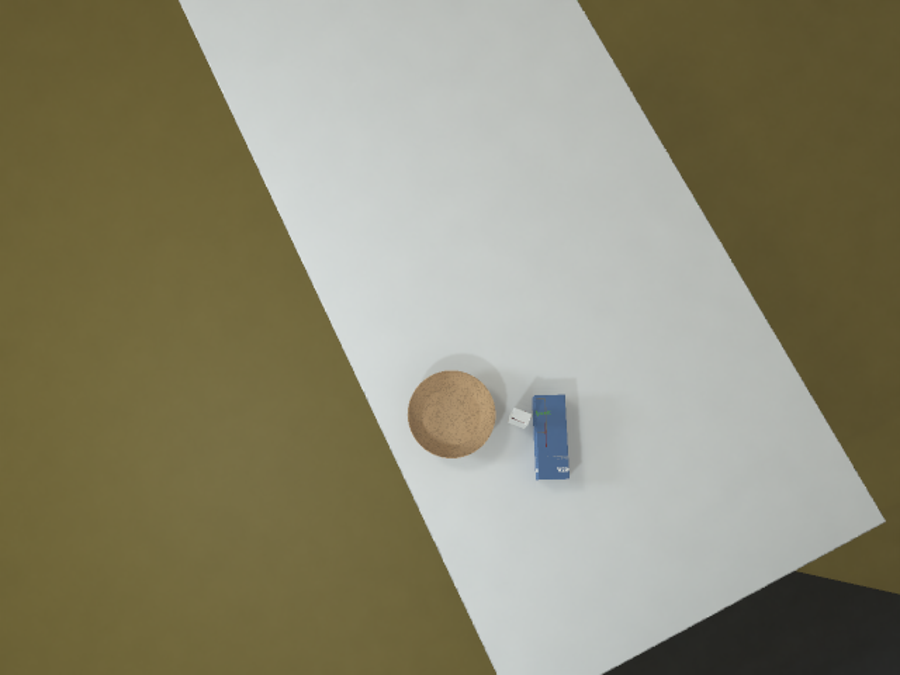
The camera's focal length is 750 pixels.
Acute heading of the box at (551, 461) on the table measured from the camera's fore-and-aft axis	2 deg
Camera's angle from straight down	12 deg
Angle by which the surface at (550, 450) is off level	0 deg
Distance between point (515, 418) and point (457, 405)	103 millimetres
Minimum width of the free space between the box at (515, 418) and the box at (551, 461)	8 millimetres
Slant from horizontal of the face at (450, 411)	0 deg
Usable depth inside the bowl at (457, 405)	27 millimetres
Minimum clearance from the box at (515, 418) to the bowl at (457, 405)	20 millimetres
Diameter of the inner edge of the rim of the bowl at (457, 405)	128 millimetres
